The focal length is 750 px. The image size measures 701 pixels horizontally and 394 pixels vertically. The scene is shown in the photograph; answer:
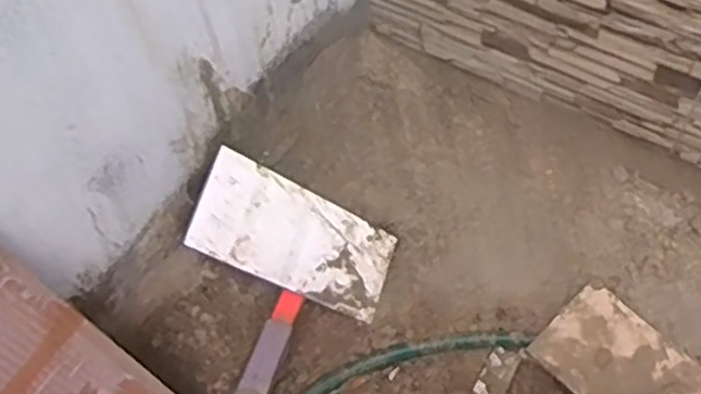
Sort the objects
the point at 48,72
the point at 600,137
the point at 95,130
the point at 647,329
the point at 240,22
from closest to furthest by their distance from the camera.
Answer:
the point at 48,72, the point at 95,130, the point at 240,22, the point at 647,329, the point at 600,137

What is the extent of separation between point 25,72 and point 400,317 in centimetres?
48.8

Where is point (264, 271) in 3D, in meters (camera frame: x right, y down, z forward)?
(-0.088, 0.080, 0.805)

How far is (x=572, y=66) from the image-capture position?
0.81m

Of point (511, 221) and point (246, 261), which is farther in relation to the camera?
point (511, 221)

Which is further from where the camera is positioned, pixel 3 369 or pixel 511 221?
pixel 511 221

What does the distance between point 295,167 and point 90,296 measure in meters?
0.29

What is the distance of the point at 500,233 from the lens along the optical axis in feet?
3.03

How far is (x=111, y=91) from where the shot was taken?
24.53 inches

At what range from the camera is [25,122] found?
561 mm

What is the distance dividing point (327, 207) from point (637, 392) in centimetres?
39.8

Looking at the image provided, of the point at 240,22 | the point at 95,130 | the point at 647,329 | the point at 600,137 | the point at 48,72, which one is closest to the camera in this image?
the point at 48,72

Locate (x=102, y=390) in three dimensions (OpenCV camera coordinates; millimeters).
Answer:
(-211, 167, 669)

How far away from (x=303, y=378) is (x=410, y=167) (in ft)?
1.01

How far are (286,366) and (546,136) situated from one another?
42.4 centimetres

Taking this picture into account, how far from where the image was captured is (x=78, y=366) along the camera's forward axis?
645mm

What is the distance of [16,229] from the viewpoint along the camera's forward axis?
605 millimetres

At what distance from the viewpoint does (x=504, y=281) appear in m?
0.89

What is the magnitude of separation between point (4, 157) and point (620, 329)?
628mm

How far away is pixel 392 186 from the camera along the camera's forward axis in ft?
3.19

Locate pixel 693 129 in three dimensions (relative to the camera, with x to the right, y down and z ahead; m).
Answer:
(0.367, -0.072, 0.772)

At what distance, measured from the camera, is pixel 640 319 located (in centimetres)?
82.5

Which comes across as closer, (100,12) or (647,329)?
(100,12)
